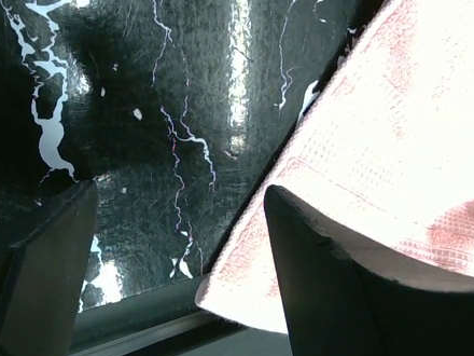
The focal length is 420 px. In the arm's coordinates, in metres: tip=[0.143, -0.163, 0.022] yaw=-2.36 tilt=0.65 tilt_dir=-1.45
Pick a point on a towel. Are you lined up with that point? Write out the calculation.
Towel: at (409, 151)
Where the gripper would land, going straight down: (161, 177)
Gap right in the image ≈ 0.138 m
Gap up in the image ≈ -0.010 m (measured parallel to the ground, though from here the point appears above the landing spot)
Image right, in the arm's axes = (cos(yaw), sin(yaw)) = (cos(-2.36), sin(-2.36)) = (-0.710, -0.704)
Image up, in the arm's axes = (-sin(yaw), cos(yaw)) = (0.704, -0.710)
Move = gap right × image right + gap up × image up = 0.138 × (-0.710, -0.704) + (-0.010) × (0.704, -0.710) = (-0.105, -0.090) m
Goal = tip + move = (0.143, -0.163) + (-0.105, -0.090) = (0.038, -0.253) m
Distance to move = √((-0.105)² + (-0.090)²) = 0.138 m
Lined up (within 0.02 m)? 0.138 ≥ 0.02, so no
